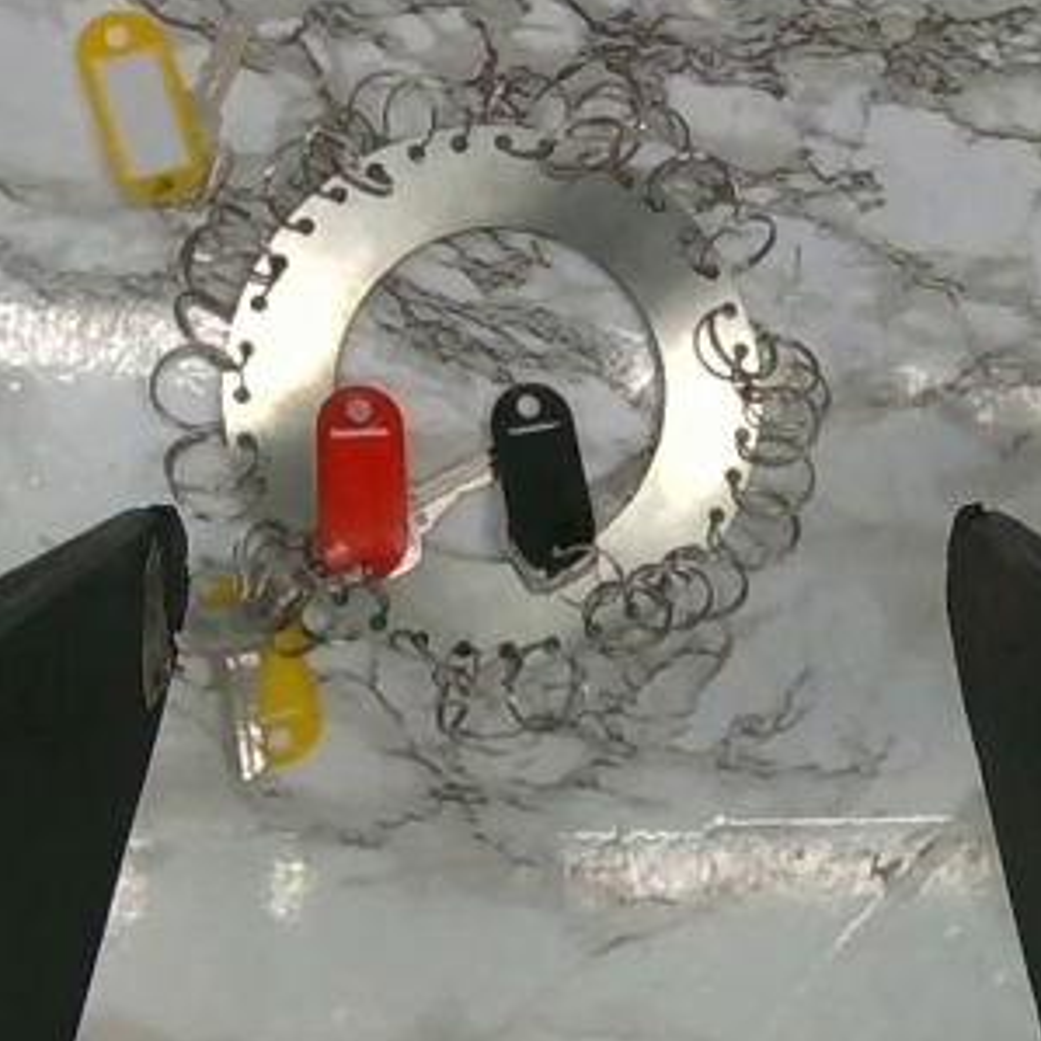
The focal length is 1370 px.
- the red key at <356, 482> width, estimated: 2 centimetres
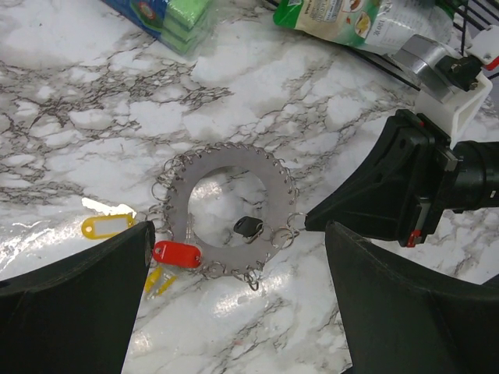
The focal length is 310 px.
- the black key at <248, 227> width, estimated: 2 centimetres
